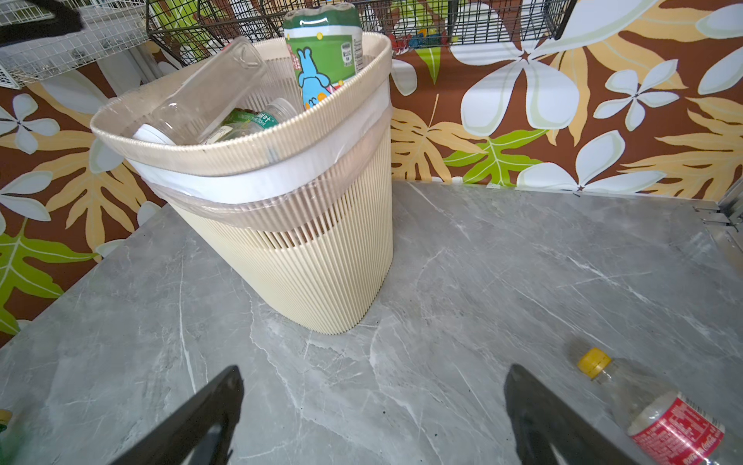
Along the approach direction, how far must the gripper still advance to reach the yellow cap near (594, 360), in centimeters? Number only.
13

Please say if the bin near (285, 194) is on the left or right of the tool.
left

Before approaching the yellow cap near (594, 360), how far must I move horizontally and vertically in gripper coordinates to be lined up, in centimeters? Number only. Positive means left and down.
-24, 15

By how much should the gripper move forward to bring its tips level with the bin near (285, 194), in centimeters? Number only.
12

